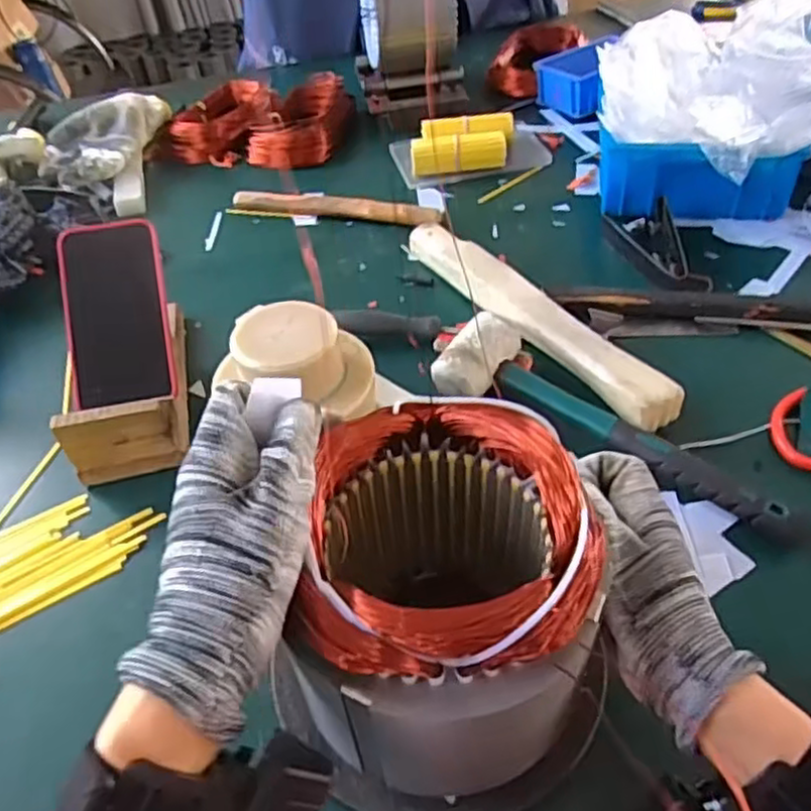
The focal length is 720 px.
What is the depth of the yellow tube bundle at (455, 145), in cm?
87.5
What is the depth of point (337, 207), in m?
0.806
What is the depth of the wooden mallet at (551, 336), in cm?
64.7
